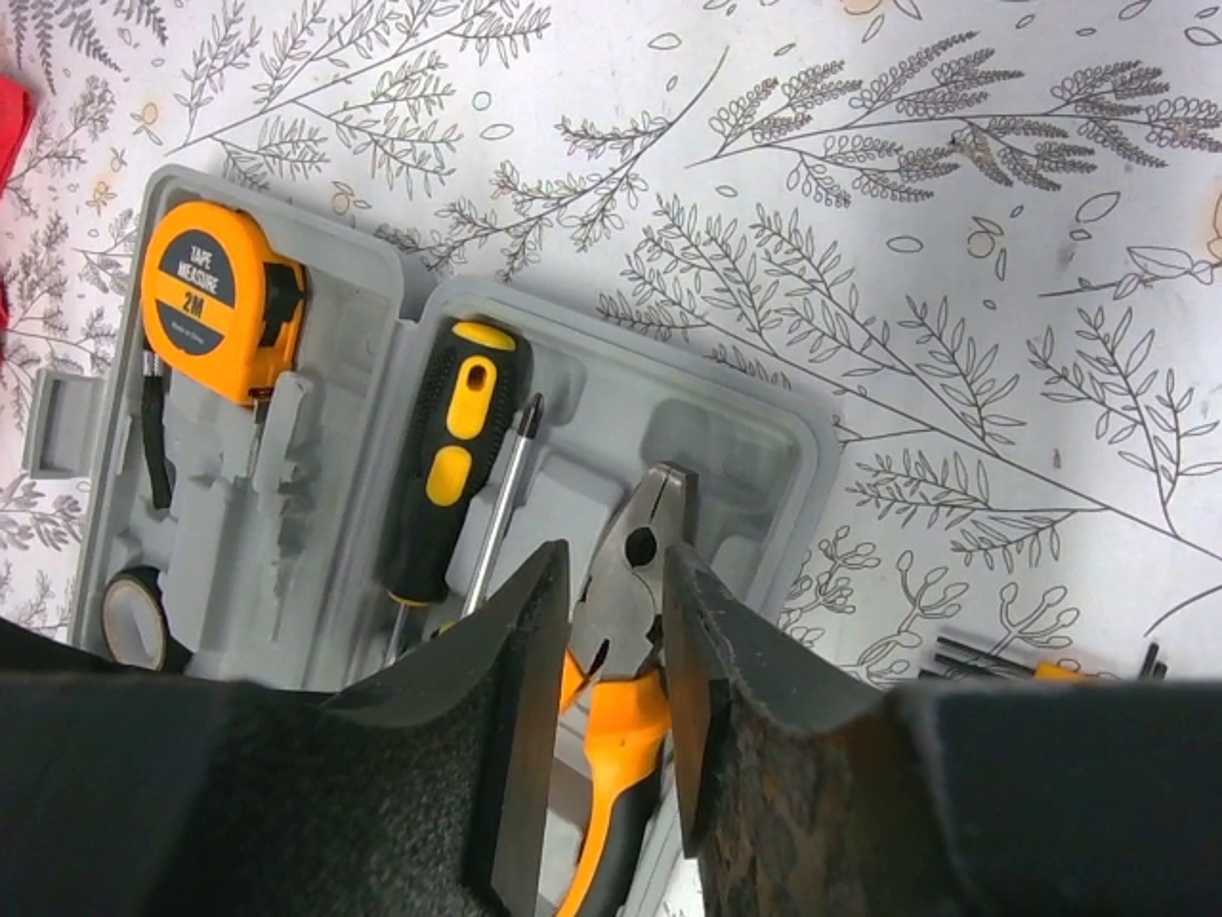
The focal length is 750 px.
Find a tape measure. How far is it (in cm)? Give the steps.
Location: (222, 300)
Edges: (195, 378), (249, 217)
Apparent size = sqrt((249 - 195)**2 + (378 - 217)**2) = 170 px
Real size ~ 5.6 cm
Depth = focal length * real size / apparent size = 750 * 5.6 / 170 = 24.7 cm
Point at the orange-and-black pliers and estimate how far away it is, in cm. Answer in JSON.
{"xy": [613, 660], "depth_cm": 19.1}
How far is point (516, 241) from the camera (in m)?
0.220
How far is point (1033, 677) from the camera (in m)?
0.168
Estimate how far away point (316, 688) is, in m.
0.238
